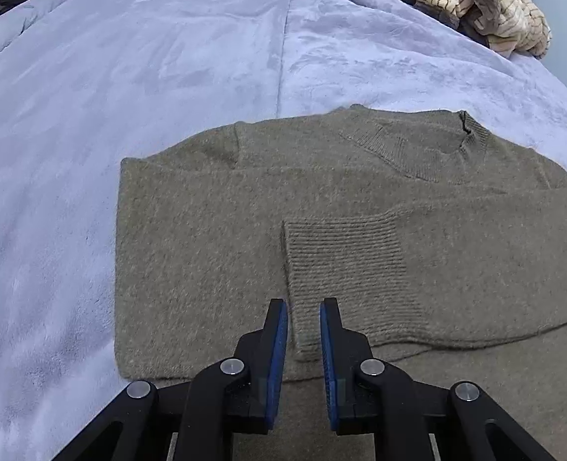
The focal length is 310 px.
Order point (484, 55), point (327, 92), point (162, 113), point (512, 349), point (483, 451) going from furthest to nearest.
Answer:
point (484, 55)
point (327, 92)
point (162, 113)
point (512, 349)
point (483, 451)

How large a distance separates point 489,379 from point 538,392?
0.05 metres

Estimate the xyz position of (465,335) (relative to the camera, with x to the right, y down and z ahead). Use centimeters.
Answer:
(11.1, 6.6, 15.6)

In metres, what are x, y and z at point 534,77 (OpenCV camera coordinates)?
(0.511, -0.320, 0.410)

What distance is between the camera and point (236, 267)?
0.556ft

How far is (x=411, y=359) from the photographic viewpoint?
151mm

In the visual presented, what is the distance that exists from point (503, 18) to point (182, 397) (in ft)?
2.34

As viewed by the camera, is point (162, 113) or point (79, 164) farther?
point (162, 113)

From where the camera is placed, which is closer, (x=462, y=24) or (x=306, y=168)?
(x=306, y=168)

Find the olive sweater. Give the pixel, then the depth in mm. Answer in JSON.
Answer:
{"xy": [352, 237], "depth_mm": 183}

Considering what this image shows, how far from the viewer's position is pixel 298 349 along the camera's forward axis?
0.480ft

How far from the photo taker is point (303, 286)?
0.539ft

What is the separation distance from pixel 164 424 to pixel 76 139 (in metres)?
0.25

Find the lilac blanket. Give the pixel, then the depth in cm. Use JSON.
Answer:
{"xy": [104, 88], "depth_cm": 24.7}

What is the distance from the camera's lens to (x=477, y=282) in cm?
17.8

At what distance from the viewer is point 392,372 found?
0.233ft

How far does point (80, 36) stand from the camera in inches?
12.06

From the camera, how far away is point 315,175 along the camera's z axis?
20.8cm

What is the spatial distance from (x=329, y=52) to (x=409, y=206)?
0.23 meters
